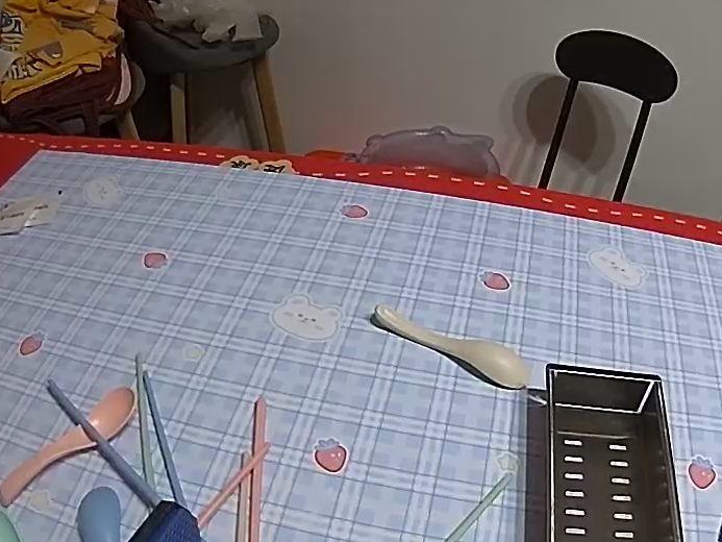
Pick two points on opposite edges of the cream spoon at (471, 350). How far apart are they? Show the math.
Physical size ≈ 14.7 cm
Endpoints: (380, 305), (528, 379)
Apparent size = √((528 − 380)² + (379 − 305)²) = 165 px
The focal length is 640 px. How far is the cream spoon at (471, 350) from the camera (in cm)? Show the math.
Depth = focal length × physical size ÷ apparent size = 640 × 14.7 ÷ 165 = 57.0 cm
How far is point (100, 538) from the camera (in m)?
0.38
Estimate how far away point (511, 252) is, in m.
0.67
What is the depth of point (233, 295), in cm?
58.5
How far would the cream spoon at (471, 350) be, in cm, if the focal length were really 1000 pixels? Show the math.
Depth = focal length × physical size ÷ apparent size = 1000 × 14.7 ÷ 165 = 89.1 cm
